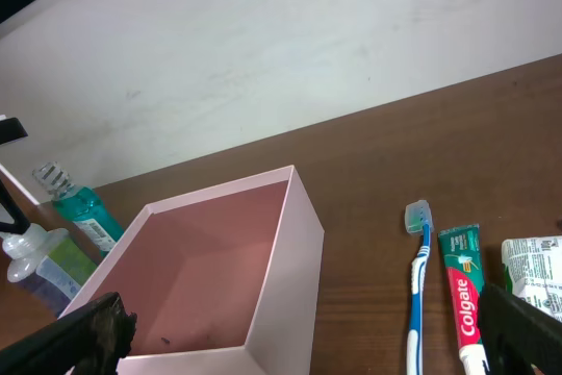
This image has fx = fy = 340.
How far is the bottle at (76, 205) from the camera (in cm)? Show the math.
Physical span ≈ 5.0 cm
Edge pixels: (65, 218), (92, 190)
Span in pixels = sqrt((92 - 65)^2 + (218 - 190)^2) = 39 px
Distance = focal length * physical span / span in pixels = 340 * 5.0 / 39 = 43.6 cm
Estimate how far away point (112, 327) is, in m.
0.082
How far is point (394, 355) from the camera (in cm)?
24.0
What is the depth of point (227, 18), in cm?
56.2
